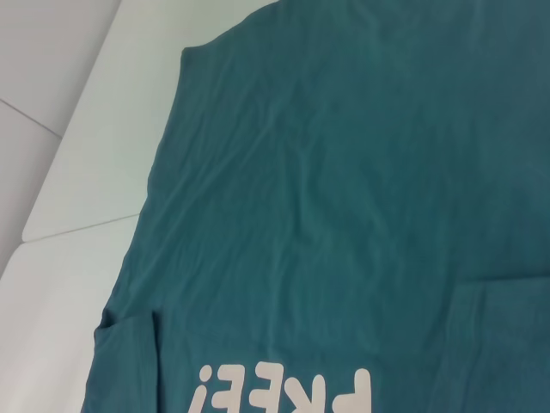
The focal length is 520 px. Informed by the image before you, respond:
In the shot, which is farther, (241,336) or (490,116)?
(241,336)

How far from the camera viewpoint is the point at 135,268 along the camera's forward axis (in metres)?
0.589

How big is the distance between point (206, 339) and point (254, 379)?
0.073 metres

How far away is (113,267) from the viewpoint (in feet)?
2.062

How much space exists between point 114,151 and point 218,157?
270mm

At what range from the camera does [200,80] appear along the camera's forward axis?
70.2 cm

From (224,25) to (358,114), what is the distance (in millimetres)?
356

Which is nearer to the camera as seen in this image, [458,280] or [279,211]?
[458,280]

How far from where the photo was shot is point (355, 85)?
49.1 centimetres

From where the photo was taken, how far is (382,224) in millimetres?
393

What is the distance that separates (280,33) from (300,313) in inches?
14.36

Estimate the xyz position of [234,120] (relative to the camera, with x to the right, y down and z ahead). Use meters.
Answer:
(-0.053, -0.101, 0.602)

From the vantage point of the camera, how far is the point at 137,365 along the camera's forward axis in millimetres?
503

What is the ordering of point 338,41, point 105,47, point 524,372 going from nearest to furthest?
point 524,372, point 338,41, point 105,47

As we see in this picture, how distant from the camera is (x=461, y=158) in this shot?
0.376 metres

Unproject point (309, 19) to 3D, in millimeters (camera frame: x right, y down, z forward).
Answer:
(34, -215, 597)

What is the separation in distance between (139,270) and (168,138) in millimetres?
193

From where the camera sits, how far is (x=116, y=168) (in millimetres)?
753

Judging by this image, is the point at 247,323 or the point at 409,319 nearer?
the point at 409,319

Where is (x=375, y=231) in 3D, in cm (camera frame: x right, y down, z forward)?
(7.2, 1.7, 39.6)

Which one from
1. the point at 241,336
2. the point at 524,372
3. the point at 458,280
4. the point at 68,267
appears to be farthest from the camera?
the point at 68,267

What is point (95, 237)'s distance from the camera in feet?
2.282

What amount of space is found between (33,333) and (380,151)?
519 millimetres
